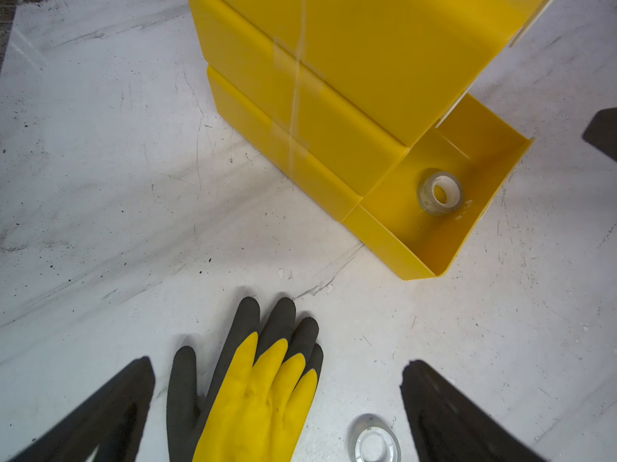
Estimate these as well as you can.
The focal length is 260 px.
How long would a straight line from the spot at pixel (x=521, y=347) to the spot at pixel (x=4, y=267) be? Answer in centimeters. About 55.7 centimeters apart.
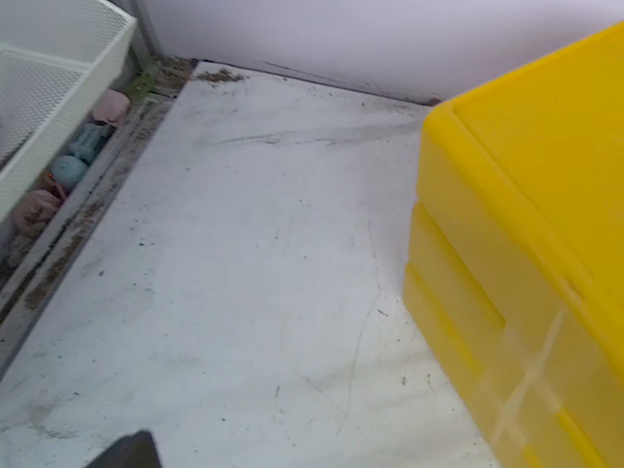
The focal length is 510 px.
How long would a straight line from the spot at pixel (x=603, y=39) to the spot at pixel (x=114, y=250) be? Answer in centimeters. About 42.6 centimeters apart.
